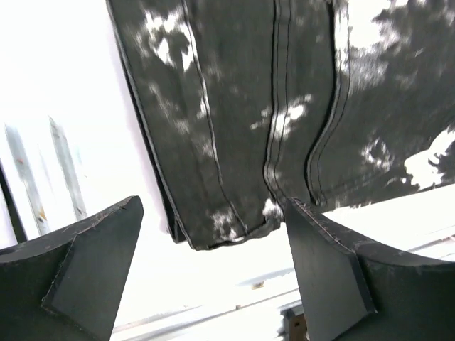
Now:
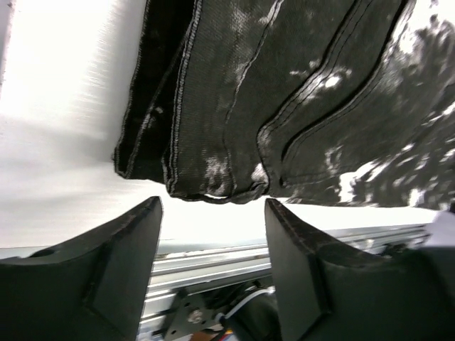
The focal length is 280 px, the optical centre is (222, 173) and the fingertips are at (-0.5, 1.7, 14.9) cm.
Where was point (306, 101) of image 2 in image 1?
[285, 137]
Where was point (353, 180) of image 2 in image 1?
[433, 157]
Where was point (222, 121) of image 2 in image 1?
[216, 184]
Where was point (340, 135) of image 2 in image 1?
[362, 134]
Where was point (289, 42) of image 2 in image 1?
[233, 113]
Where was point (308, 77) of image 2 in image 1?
[270, 122]
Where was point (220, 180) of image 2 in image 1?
[228, 228]
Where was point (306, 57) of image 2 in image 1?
[255, 113]
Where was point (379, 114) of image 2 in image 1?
[387, 100]
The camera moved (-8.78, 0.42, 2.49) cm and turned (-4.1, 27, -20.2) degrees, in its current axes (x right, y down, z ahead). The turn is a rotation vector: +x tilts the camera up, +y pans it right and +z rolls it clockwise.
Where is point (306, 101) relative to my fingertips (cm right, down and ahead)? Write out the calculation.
In image 1: (285, 137)
Lens distortion: small
With the camera's turn undone = (285, 137) rotated by (4.1, -27, 20.2) degrees = (166, 117)
Parallax in x = 166 - 306 = -140 px
Pixels from centre = 166 - 222 = -56 px
Depth = (focal length * move right - pixels from centre * move ahead) / parallax = (280 * (-8.78) - (-56) * 2.49) / (-140) = (-2458.4 - (-139.44)) / (-140) = -2318.96 / (-140) = 16.6 cm
Right of the camera = (x - centre x) * depth / focal length = (306 - 222) * 16.6 / 280 = 5.0 cm
Down from the camera = (y - centre y) * depth / focal length = (101 - 173) * 16.6 / 280 = -4.3 cm
From the fingertips = (right, down, depth) - fingertips = (5.0, -4.3, 16.6) - (-0.5, 1.7, 14.9) = (5.5, -6.0, 1.7) cm
If I closed now, would that point be between the fingertips? no
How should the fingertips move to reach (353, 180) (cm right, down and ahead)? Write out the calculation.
In image 1: (433, 157)
Lens distortion: small
With the camera's turn undone = (433, 157) rotated by (4.1, -27, 20.2) degrees = (271, 181)
Parallax in x = 271 - 353 = -82 px
Pixels from centre = 271 - 222 = 49 px
Depth = (focal length * move right - pixels from centre * move ahead) / parallax = (280 * (-8.78) - 49 * 2.49) / (-82) = (-2458.4 - 122.01) / (-82) = -2580.41 / (-82) = 31.5 cm
Right of the camera: about 14.9 cm
Down from the camera: about 0.8 cm
From the fingertips = (right, down, depth) - fingertips = (14.9, 0.8, 31.5) - (-0.5, 1.7, 14.9) = (15.4, -0.9, 16.6) cm
If I closed now, would that point be between the fingertips? no
